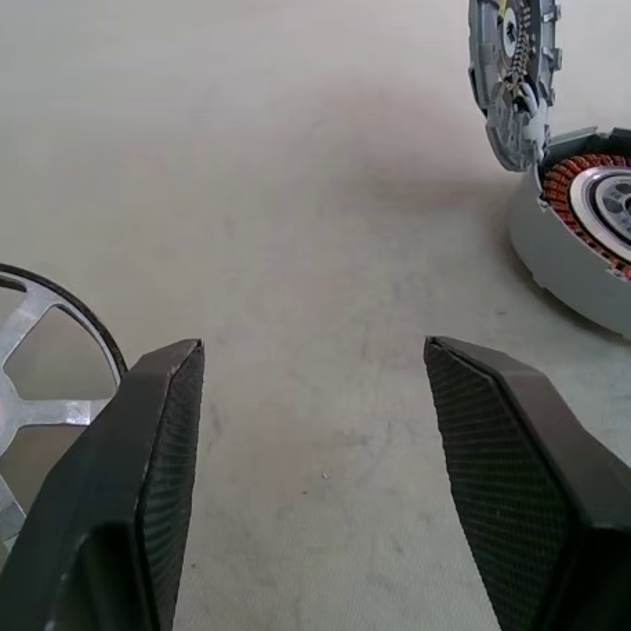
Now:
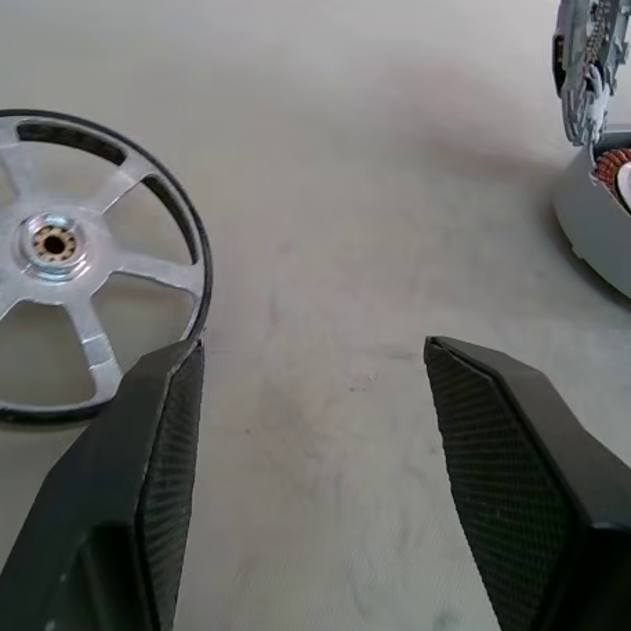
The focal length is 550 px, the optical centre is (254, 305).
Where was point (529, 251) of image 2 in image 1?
[488, 289]
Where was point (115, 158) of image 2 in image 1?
[18, 288]
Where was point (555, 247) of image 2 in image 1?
[516, 278]
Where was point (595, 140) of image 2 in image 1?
[540, 158]
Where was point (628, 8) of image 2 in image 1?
[552, 15]
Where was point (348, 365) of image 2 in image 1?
[298, 468]
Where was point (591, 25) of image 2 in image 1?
[511, 45]
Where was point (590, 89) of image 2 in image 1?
[523, 109]
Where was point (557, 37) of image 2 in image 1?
[472, 71]
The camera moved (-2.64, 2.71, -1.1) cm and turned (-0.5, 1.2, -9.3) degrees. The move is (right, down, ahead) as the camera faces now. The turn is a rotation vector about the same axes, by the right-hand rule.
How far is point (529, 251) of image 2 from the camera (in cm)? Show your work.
In image 1: (488, 289)
Lens distortion: small
Corrected for the turn = (488, 289) rotated by (0.5, -1.2, 9.3) degrees = (474, 321)
Parallax in y = 321 - 251 = 70 px
Pixels from centre = 321 - 305 = 16 px
Depth = (focal length × move down - pixels from centre × move ahead) / parallax = (550 × 2.71 - 16 × (-1.1)) / 70 = (1490.5 - (-17.6)) / 70 = 1508.1 / 70 = 21.5 cm
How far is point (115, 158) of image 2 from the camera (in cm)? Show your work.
In image 1: (18, 288)
Lens distortion: small
Corrected for the turn = (18, 288) rotated by (0.5, -1.2, 9.3) degrees = (10, 244)
Parallax in x = 10 - 115 = -105 px
Pixels from centre = 10 - 254 = -244 px
Depth = (focal length × move right - pixels from centre × move ahead) / parallax = (550 × (-2.64) - (-244) × (-1.1)) / (-105) = (-1452 - 268.4) / (-105) = -1720.4 / (-105) = 16.4 cm
